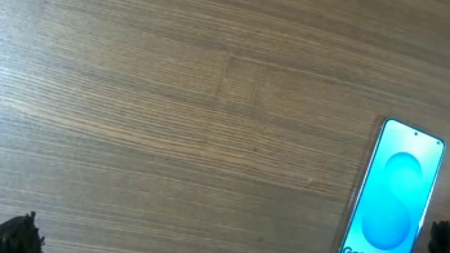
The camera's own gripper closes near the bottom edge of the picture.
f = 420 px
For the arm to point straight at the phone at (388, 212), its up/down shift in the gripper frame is 20.4 cm down.
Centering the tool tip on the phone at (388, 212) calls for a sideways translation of 13.8 cm right.
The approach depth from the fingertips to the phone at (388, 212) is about 23.9 cm.
